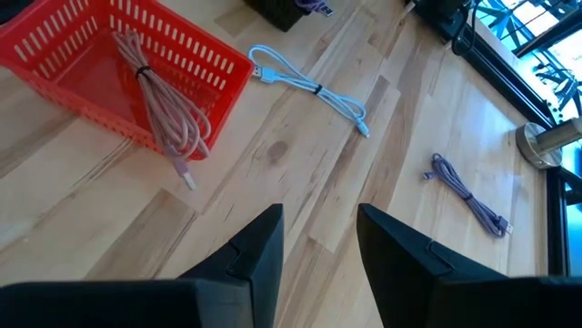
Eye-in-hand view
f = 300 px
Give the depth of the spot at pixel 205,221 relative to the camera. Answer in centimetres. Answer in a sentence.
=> The spot at pixel 205,221 is at a depth of 26.3 centimetres.
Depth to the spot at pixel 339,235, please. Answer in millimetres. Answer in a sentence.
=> The range from the camera to the spot at pixel 339,235 is 321 millimetres.
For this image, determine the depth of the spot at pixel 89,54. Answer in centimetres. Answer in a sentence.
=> The estimated depth of the spot at pixel 89,54 from the camera is 26.3 centimetres.
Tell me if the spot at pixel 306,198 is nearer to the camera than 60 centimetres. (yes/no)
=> Yes
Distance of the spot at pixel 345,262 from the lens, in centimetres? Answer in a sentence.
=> The spot at pixel 345,262 lies at roughly 31.3 centimetres from the camera.
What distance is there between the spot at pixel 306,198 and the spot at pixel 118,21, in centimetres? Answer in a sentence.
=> The spot at pixel 306,198 and the spot at pixel 118,21 sit about 24.6 centimetres from each other.
